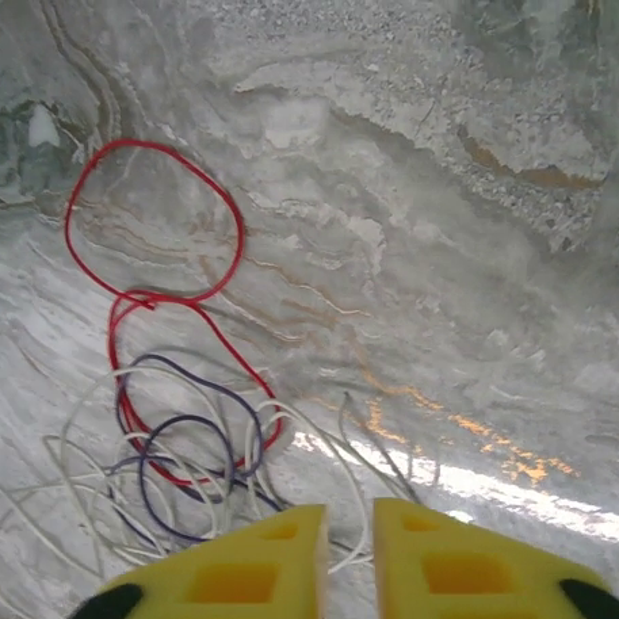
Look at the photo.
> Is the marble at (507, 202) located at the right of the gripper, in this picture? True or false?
True.
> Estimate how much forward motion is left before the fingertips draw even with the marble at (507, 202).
About 72 mm.
